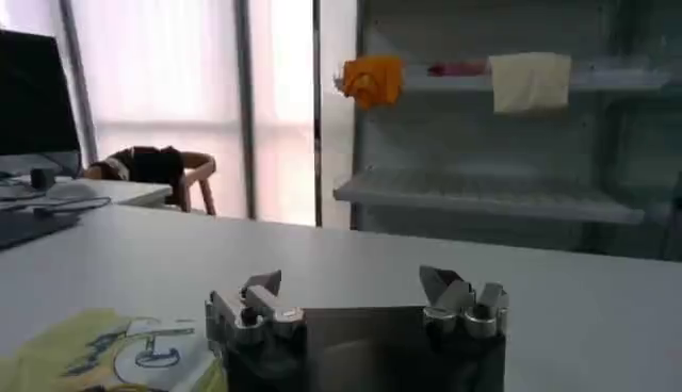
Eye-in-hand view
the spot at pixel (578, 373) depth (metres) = 0.298
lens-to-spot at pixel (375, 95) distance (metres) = 1.084
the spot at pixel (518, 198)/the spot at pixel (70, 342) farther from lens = spot at pixel (518, 198)
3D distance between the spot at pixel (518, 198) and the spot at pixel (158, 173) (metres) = 1.709
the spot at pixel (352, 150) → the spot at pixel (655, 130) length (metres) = 1.136
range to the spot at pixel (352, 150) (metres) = 1.691
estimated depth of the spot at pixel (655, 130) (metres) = 1.175
